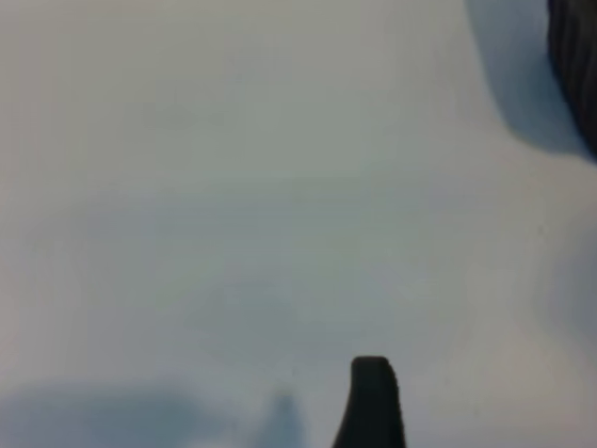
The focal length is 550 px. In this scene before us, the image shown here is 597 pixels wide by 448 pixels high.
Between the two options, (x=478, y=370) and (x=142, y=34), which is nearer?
(x=478, y=370)

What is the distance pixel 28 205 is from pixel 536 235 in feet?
0.825

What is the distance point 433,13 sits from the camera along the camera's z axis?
0.333 m

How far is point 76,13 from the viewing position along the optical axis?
33.4 centimetres

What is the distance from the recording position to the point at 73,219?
275 mm

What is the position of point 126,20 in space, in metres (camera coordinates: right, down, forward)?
(-0.104, -0.123, 0.332)

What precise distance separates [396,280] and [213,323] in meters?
0.086

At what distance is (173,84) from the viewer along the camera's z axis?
31.0 cm

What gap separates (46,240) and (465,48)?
251 mm

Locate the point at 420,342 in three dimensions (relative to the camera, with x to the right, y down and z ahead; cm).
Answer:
(5.4, 5.2, 24.5)

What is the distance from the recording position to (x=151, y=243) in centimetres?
26.9

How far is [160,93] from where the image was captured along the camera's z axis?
0.308 metres

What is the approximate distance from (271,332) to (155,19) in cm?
20.5

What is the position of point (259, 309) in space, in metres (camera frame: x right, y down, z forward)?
(-0.018, 0.039, 0.253)

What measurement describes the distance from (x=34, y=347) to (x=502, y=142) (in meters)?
0.249

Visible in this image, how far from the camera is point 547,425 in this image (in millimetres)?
230

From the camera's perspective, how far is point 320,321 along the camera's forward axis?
0.250 metres

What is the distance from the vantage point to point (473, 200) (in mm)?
276

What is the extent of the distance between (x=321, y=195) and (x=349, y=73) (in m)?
0.081
